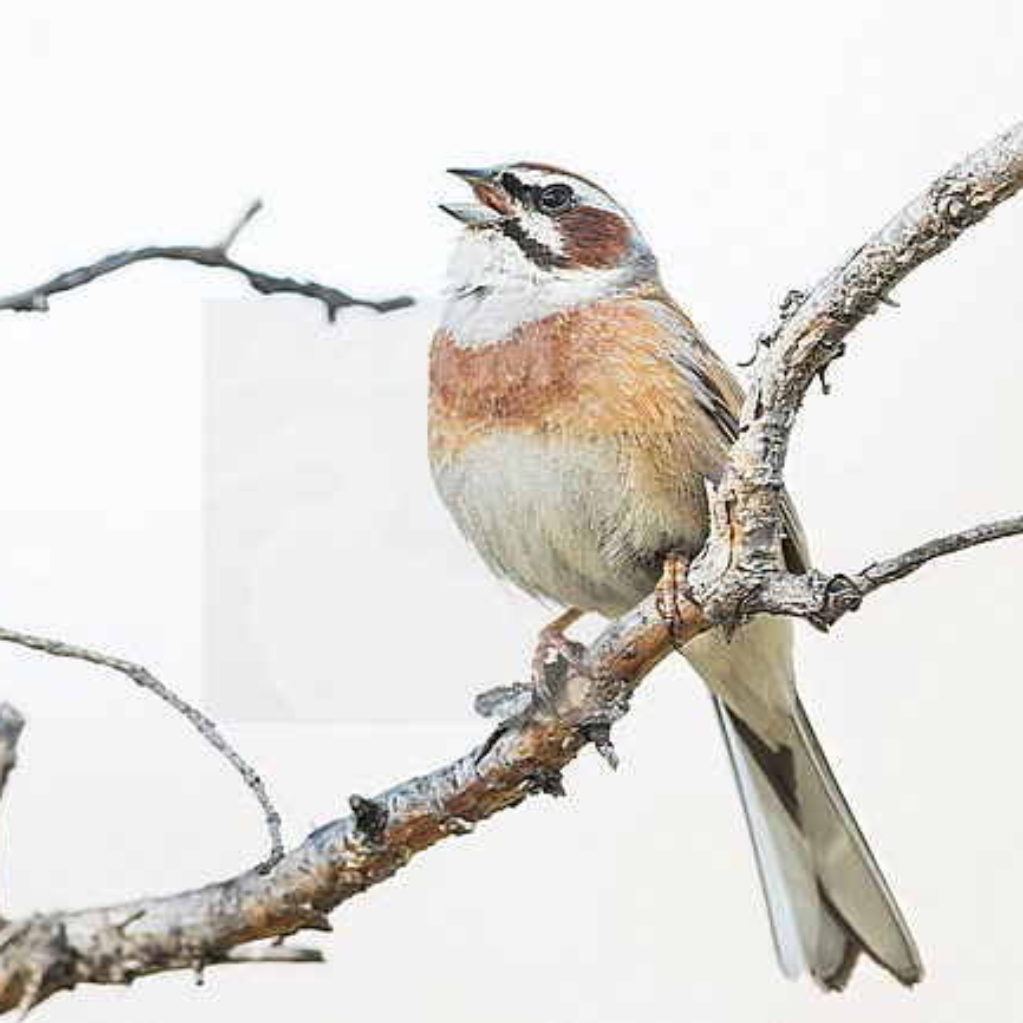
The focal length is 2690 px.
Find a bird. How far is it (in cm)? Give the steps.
Location: (627, 502)
Opposite edges: (464, 168), (910, 984)
Size in pixels = √((910 - 464)² + (984 - 168)²) = 930 px
Physical size ≈ 16.0 cm
Distance from the camera = focal length × physical size / size in pixels = 2690 × 16.0 / 930 = 46.3 cm
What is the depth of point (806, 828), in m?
0.492
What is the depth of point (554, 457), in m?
0.446
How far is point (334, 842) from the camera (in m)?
0.359
